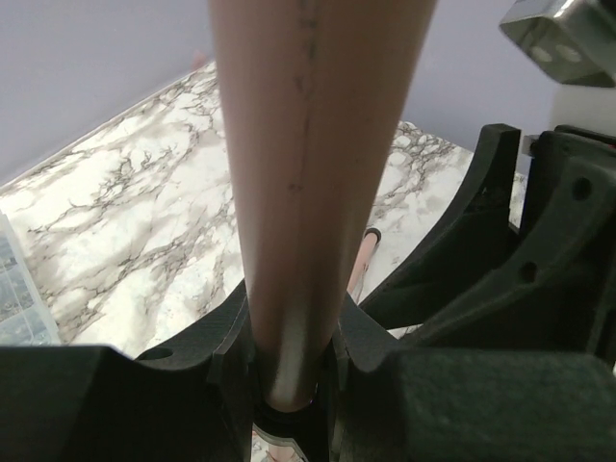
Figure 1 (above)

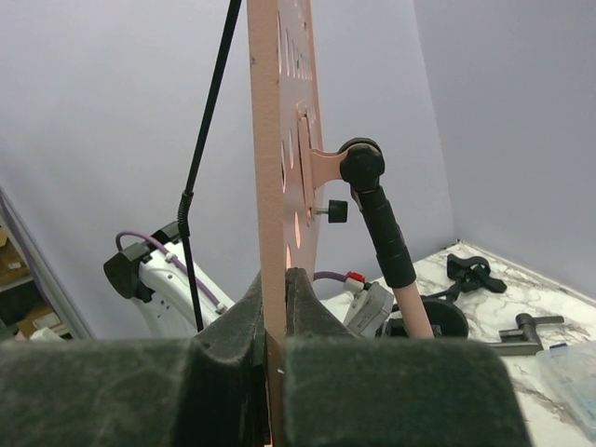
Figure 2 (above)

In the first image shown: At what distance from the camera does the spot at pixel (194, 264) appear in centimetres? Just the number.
41.8
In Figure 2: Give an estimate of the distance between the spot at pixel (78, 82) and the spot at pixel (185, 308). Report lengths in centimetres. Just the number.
56.9
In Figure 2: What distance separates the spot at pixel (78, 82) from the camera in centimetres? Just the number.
73.5
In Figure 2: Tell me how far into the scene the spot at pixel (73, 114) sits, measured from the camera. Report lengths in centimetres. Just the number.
74.7
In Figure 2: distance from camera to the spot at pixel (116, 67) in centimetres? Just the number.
74.6
